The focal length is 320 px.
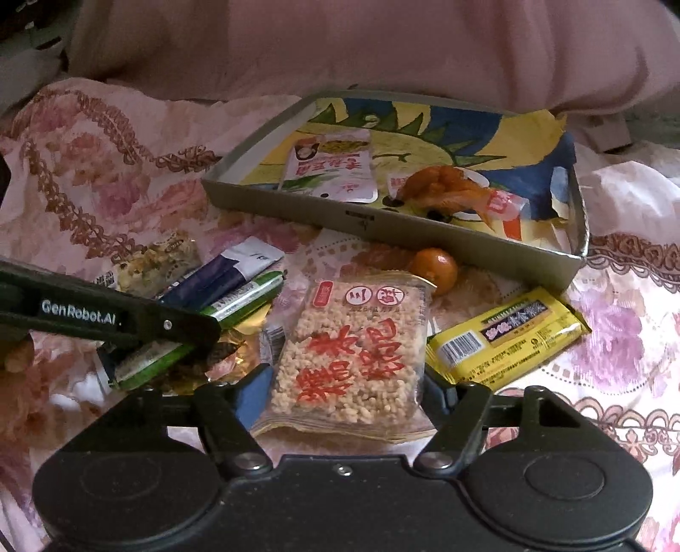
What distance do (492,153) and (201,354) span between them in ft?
1.15

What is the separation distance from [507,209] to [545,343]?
87mm

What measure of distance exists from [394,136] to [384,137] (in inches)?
0.51

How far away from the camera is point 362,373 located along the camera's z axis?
127 millimetres

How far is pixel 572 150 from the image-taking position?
23.8 centimetres

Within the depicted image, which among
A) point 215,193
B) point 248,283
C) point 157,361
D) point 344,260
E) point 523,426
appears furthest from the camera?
point 215,193

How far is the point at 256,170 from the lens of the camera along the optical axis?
0.34m

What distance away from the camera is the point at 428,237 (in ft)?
0.73

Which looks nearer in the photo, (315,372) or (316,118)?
(315,372)

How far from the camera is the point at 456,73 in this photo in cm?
40.9

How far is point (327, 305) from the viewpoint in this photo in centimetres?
15.6

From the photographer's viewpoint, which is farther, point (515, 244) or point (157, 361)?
point (515, 244)

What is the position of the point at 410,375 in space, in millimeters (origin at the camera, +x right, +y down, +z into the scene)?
(27, 34, 123)

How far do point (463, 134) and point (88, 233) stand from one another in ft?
1.67

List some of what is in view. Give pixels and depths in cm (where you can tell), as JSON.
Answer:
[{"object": "shallow grey tray", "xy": [425, 223], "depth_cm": 21.1}, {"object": "pink floral sheet", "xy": [616, 340]}, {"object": "yellow wrapped bar", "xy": [506, 336], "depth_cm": 17.6}, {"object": "pink duvet", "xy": [340, 47], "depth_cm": 48.7}, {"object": "small orange fruit", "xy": [436, 266], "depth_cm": 20.3}]

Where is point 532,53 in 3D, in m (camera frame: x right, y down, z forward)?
(0.277, -0.353, 0.303)

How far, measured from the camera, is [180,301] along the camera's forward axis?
0.21 meters

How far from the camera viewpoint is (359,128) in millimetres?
378
